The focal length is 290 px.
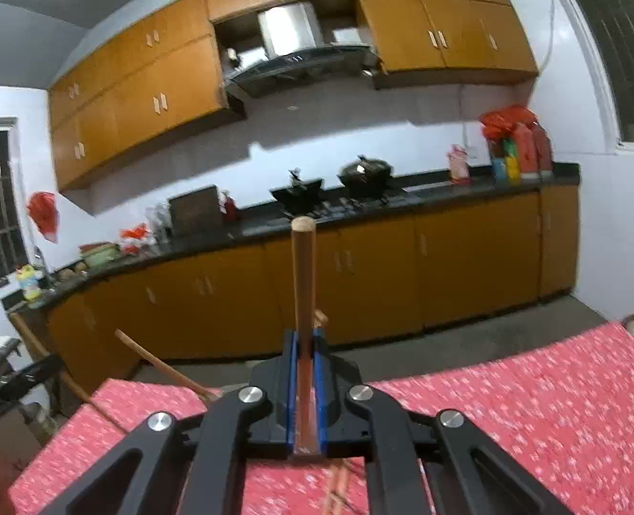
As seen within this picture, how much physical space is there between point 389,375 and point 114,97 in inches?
95.21

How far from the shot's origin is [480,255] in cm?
139.6

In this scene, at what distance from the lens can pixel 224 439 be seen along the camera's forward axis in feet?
0.192

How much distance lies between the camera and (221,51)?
1.434 m

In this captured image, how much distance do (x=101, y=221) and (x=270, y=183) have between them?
1.614 meters

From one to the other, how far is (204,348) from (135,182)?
4.689ft

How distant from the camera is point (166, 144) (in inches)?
71.50

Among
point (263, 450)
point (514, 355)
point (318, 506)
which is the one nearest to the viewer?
point (263, 450)

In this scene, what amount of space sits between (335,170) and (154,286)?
1359 millimetres

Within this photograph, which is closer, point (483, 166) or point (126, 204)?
point (483, 166)

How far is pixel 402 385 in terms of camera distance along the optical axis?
451 mm

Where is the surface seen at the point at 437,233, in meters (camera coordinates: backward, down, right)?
(-1.384, -0.123, 0.606)

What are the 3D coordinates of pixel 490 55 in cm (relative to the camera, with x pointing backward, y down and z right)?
(-124.1, -123.8, 107.8)

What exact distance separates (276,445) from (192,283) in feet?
5.353

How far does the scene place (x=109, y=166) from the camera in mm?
1743

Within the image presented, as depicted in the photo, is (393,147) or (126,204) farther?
(126,204)

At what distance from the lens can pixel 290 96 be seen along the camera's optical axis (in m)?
1.762

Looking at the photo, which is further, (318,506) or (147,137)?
(147,137)

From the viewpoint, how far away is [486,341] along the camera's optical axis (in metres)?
1.357

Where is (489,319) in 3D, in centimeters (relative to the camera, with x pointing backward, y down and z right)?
(-153.9, 36.7, 105.3)

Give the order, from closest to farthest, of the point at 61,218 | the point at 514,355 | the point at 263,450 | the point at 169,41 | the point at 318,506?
the point at 263,450 → the point at 318,506 → the point at 514,355 → the point at 169,41 → the point at 61,218

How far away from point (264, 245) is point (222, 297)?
398mm

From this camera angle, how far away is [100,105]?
1.450 m
